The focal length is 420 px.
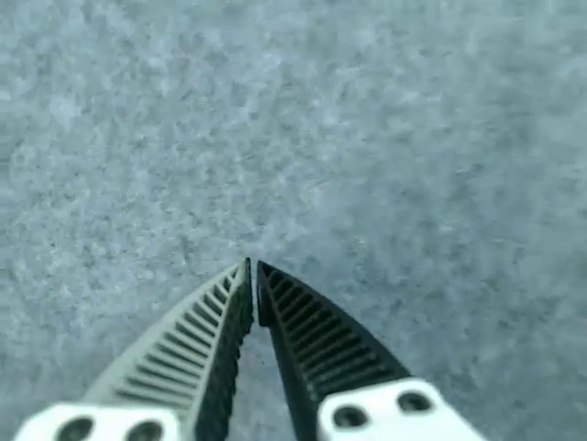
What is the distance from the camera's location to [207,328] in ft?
0.321

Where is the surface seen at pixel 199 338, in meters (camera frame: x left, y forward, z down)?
(0.020, 0.096, 0.028)

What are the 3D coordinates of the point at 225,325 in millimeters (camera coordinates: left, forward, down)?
(15, 100, 26)

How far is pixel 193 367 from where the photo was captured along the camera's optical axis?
3.43 inches

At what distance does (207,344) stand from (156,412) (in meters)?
0.024

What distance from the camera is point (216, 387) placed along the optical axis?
3.52 inches

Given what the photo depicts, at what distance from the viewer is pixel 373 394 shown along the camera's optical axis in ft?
0.247

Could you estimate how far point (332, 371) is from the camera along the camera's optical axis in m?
0.086

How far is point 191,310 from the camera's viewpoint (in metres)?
0.101

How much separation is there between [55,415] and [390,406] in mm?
58

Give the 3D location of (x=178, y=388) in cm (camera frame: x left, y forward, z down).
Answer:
(2.1, 8.2, 3.3)

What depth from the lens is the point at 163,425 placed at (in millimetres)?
70

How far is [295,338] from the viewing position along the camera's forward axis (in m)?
0.097

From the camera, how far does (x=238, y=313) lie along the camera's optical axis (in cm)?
11.1
